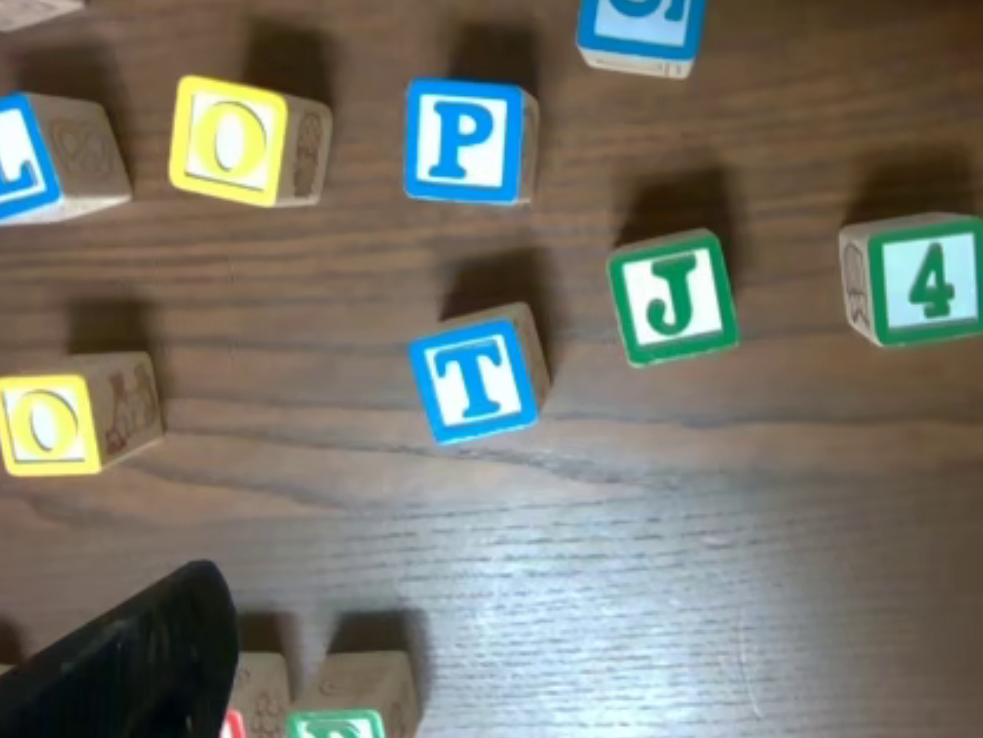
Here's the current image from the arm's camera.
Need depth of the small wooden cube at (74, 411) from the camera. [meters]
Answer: Roughly 0.217 m from the viewpoint.
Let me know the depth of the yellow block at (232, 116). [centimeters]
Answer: I'd estimate 19.9 cm.
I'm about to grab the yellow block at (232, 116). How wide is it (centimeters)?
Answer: Around 3.0 cm across.
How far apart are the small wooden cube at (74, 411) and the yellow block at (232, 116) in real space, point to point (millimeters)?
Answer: Around 98 mm.
